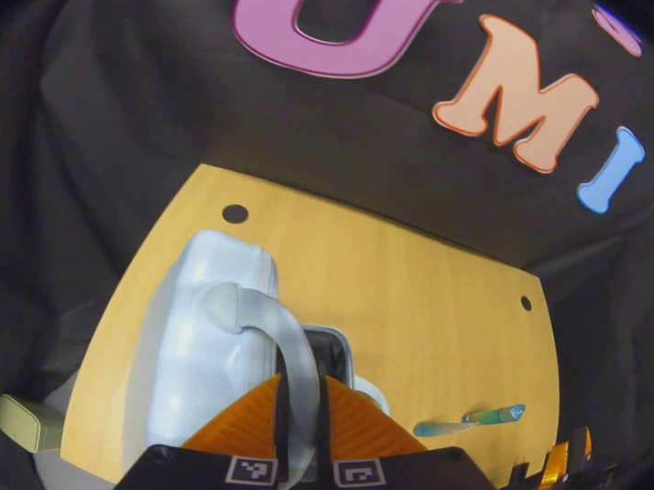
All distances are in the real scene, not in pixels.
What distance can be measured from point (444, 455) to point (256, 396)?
0.07m

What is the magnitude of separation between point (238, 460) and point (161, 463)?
24mm

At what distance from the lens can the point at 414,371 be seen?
0.35 meters

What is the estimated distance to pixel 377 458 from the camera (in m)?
0.06

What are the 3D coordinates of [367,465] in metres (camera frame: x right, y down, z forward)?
(0.013, 0.069, 0.059)

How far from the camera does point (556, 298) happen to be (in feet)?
1.82

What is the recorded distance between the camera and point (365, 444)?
0.240 ft

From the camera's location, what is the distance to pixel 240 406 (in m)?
0.09

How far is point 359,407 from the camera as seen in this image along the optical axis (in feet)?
0.31

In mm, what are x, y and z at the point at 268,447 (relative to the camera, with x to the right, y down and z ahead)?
(-17, 73, 70)

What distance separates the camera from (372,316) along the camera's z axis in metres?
0.38

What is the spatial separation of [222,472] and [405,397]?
1.099ft

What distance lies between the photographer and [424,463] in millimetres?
58

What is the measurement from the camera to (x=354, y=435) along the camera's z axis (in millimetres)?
78

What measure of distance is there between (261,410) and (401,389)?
0.30 meters

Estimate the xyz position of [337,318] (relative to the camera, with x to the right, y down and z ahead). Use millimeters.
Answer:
(14, 108, 365)
